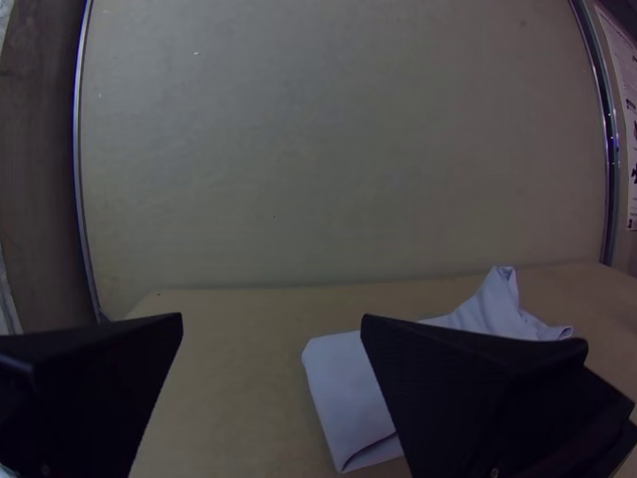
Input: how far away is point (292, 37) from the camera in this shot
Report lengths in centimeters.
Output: 49.5 cm
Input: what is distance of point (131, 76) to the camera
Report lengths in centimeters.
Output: 45.7 cm
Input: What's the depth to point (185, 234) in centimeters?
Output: 54.4 cm
